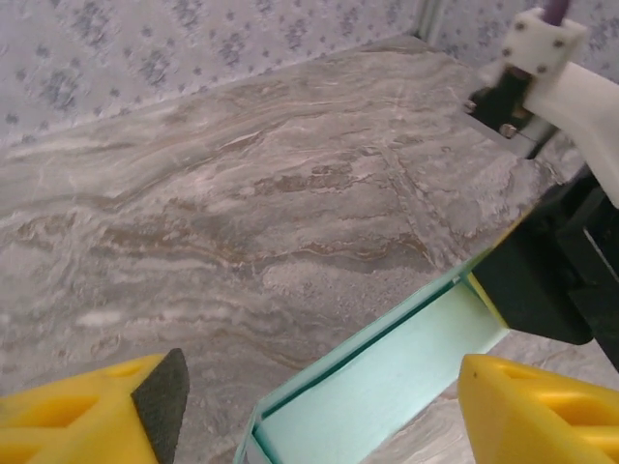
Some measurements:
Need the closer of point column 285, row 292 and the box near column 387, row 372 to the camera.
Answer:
the box near column 387, row 372
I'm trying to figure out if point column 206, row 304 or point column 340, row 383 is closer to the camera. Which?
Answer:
point column 340, row 383
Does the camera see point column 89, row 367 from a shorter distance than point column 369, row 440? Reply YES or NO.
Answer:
NO
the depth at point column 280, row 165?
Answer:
17.5 inches
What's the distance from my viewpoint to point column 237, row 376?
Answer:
11.3 inches
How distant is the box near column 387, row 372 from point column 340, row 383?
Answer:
1.0 inches
